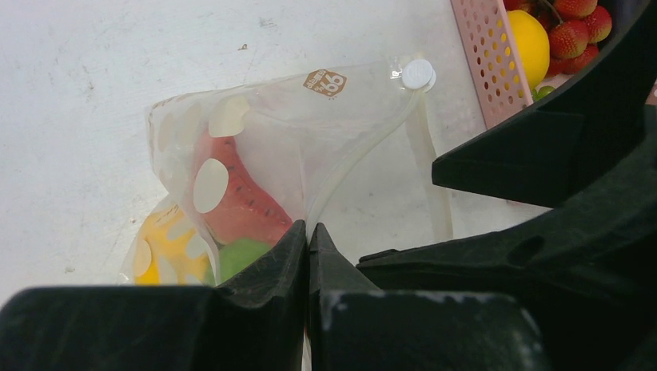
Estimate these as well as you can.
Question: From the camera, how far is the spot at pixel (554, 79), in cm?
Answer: 42

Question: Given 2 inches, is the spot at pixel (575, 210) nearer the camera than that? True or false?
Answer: false

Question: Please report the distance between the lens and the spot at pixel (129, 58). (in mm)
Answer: 357

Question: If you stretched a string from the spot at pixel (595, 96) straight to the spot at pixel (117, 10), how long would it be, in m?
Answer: 0.43

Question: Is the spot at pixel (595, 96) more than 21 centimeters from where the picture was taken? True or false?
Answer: false

